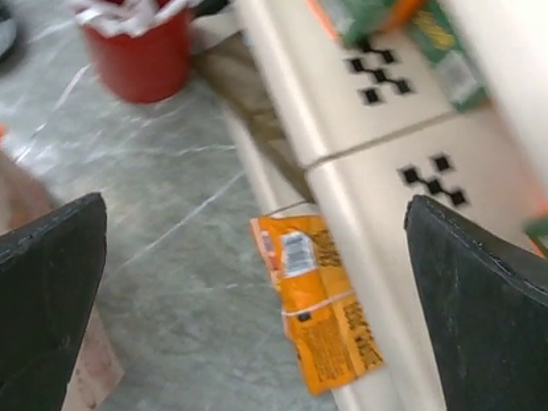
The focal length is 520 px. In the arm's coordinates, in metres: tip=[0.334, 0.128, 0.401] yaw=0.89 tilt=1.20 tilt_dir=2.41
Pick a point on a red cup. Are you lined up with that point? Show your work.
Red cup: at (143, 68)
Going straight down, the gripper lands at: (217, 280)
Offset right in the image ≈ -0.080 m
Offset up in the image ≈ 0.183 m
Image right, in the arm's axes = (cos(yaw), sin(yaw)) = (cos(0.89), sin(0.89)) = (0.629, 0.777)
Image up, in the arm's axes = (-sin(yaw), cos(yaw)) = (-0.777, 0.629)
Move = offset right × image right + offset up × image up = -0.080 × (0.629, 0.777) + 0.183 × (-0.777, 0.629) = (-0.193, 0.053) m
Target = tip + move = (0.334, 0.128) + (-0.193, 0.053) = (0.141, 0.181) m
Length of the move = √((-0.193)² + 0.053²) = 0.200 m
Lined up (within 0.02 m)? 0.200 ≥ 0.02, so no
